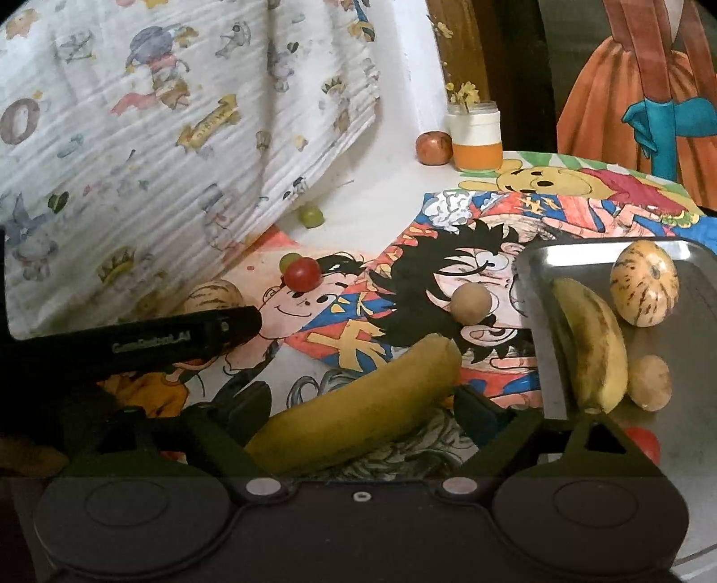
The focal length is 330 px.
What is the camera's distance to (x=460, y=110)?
40.4cm

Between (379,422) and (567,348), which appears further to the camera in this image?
(567,348)

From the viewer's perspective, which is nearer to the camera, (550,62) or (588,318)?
(588,318)

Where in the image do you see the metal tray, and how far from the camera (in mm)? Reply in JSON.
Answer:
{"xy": [574, 256], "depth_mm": 233}

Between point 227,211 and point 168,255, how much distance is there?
69mm

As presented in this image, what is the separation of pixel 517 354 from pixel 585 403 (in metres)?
0.059

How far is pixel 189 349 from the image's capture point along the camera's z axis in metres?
0.140

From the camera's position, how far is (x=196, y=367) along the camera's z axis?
0.231 meters

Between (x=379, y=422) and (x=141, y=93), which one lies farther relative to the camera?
(x=141, y=93)

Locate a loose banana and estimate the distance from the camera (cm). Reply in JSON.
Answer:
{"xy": [359, 404], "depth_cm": 14.1}

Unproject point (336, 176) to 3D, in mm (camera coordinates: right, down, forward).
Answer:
(-34, -177, 424)

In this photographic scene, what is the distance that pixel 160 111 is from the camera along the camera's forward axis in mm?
196

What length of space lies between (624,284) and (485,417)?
0.447ft

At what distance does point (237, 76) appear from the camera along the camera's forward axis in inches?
9.36

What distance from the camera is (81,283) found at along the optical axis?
18.3 centimetres

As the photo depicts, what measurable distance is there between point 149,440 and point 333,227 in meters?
0.342

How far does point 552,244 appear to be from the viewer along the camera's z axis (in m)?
0.242

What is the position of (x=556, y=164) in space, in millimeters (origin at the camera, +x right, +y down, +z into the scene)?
(298, -221, 416)

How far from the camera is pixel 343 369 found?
197 mm
